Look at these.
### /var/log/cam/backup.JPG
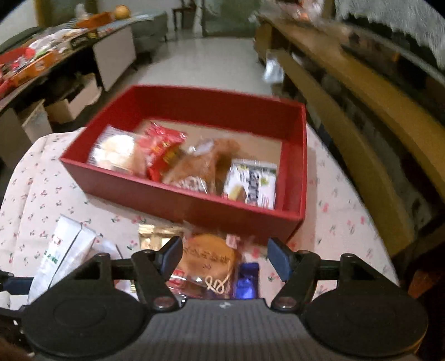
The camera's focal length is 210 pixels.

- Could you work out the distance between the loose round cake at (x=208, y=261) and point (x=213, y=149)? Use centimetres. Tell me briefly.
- Around 13.4 cm, point to point.
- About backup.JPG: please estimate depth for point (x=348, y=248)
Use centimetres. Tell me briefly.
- 21.5 cm from the camera.
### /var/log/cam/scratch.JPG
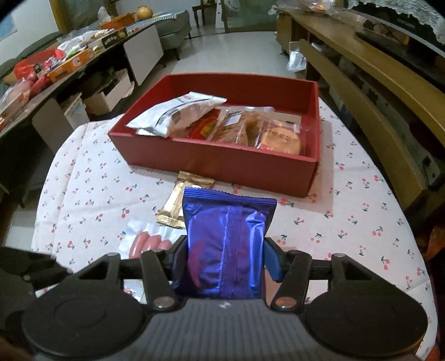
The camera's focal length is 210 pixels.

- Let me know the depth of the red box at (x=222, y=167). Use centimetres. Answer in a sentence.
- The camera is 24.7 cm from the red box at (x=222, y=167).
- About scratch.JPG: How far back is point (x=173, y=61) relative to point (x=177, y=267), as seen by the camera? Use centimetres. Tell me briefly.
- By about 132.6 cm.
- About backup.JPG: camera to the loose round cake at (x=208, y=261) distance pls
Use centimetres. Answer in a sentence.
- Its depth is about 18.0 cm.
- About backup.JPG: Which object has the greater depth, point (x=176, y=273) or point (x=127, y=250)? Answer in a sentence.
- Point (x=127, y=250) is further.
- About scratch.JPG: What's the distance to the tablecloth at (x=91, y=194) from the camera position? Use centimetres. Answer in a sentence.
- The camera is 29.2 cm from the tablecloth at (x=91, y=194).
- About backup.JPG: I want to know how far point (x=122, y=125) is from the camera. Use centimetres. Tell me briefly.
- 30.0 cm.
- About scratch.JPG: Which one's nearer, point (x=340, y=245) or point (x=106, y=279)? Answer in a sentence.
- Point (x=106, y=279) is closer to the camera.
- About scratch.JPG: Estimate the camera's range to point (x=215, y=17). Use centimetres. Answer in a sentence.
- That's 232.0 cm.
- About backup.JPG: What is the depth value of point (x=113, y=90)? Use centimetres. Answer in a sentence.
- The camera is 106.7 cm from point (x=113, y=90).
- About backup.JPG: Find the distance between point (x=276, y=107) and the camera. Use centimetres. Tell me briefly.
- Approximately 27.0 cm.
